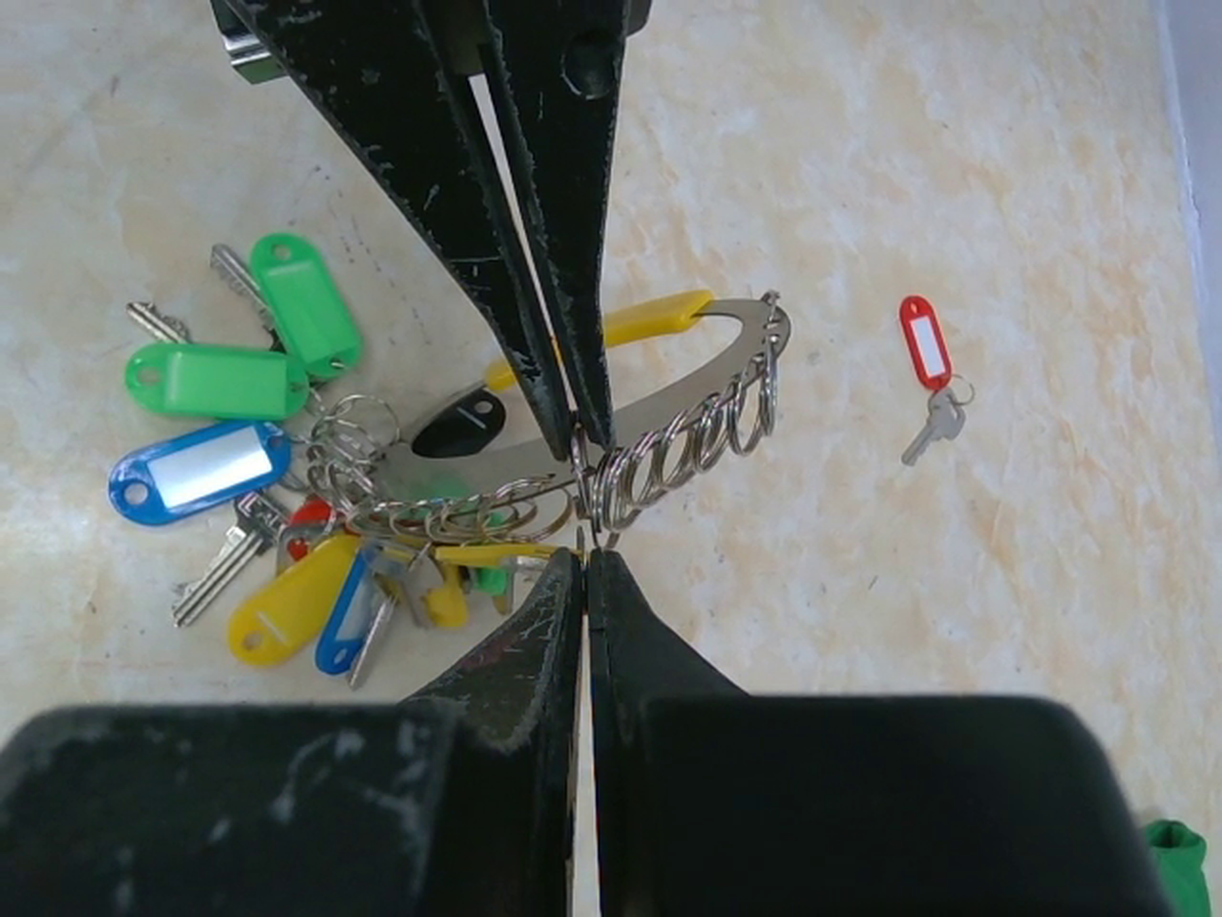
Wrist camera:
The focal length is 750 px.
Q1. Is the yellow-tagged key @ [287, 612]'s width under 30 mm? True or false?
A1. true

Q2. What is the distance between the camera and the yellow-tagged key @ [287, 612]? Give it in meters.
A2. 0.219

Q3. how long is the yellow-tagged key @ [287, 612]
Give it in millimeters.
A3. 42

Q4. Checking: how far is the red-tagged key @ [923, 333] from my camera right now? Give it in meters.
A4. 0.373

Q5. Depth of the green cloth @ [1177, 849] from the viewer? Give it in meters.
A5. 0.385

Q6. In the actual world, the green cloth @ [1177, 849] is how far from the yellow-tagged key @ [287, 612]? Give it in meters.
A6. 0.451

